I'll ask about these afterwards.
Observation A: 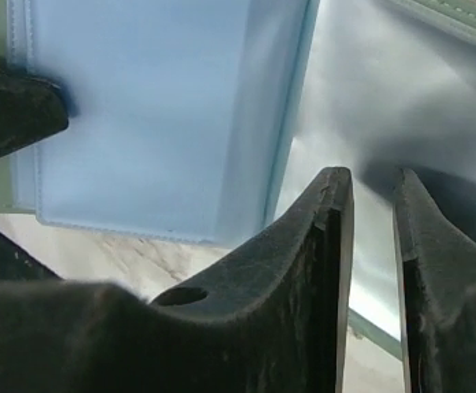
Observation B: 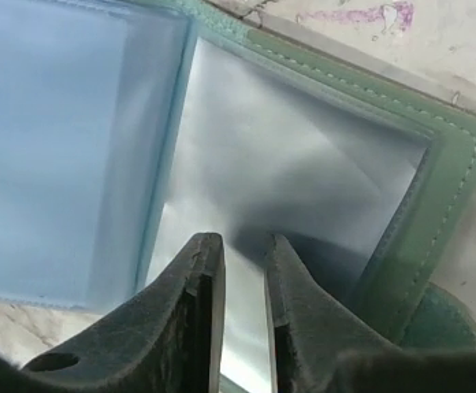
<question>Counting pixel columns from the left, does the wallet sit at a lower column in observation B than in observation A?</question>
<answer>yes</answer>
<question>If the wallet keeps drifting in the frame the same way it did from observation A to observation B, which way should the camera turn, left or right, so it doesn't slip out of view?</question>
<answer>left</answer>
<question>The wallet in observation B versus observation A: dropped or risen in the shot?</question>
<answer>dropped</answer>
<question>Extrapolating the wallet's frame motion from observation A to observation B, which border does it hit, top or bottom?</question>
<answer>bottom</answer>
